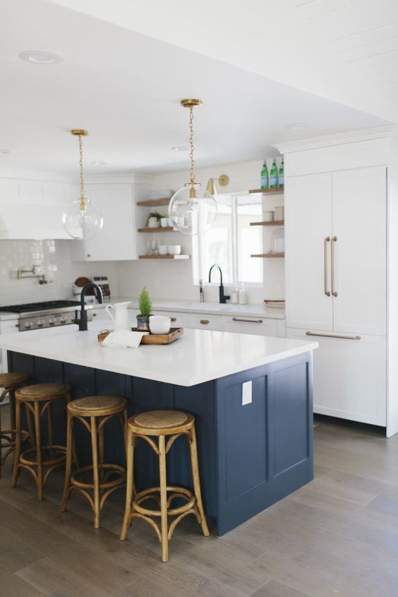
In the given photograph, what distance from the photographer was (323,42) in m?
3.43

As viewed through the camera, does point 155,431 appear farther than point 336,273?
No

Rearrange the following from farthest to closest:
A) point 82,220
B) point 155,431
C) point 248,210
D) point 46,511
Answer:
point 248,210 > point 82,220 > point 46,511 > point 155,431

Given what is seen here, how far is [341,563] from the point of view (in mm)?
2762

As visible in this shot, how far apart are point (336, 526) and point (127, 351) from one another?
1.58m

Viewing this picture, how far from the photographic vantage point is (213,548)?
292 centimetres

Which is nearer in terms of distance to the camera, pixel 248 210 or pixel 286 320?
pixel 286 320

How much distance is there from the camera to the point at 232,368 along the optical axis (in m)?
3.00

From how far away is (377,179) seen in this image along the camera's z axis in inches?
173

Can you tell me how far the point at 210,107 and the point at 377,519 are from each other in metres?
2.70

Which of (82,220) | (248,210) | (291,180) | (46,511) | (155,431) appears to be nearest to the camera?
(155,431)

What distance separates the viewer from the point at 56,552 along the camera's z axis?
295cm

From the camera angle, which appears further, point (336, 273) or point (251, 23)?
point (336, 273)

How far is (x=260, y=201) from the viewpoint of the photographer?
19.9ft

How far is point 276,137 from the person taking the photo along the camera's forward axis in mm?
4629

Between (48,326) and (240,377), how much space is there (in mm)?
3463

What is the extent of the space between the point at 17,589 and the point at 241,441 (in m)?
1.34

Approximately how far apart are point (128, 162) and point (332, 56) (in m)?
2.71

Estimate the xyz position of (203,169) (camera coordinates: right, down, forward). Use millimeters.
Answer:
(52, -1467, 6402)

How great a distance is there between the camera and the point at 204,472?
10.3 feet

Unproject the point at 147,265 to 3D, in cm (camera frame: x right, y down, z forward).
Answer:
(-65, -42, 718)

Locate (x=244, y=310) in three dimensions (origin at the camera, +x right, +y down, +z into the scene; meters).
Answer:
(0.44, 0.12, 5.50)

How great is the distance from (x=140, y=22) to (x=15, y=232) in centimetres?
407
